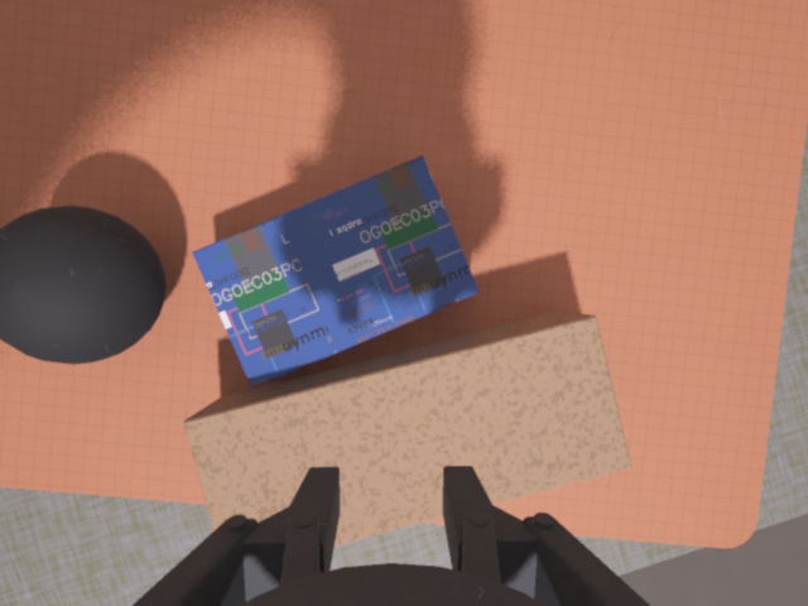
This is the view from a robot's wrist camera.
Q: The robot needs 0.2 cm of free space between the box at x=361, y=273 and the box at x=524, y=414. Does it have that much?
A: yes
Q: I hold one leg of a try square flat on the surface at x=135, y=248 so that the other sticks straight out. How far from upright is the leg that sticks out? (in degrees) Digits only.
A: 78
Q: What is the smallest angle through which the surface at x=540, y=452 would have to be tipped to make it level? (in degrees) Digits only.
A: 0
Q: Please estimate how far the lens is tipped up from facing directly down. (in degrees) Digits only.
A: 2
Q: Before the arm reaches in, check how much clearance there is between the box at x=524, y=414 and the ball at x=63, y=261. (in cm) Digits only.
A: 4.0
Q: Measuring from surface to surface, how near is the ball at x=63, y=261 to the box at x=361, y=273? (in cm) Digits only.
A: 1.5
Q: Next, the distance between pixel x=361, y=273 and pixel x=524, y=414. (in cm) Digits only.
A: 9.2
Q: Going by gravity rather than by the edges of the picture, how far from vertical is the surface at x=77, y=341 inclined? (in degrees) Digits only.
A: 40
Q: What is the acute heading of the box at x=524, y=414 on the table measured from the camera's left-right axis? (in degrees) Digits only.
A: 14
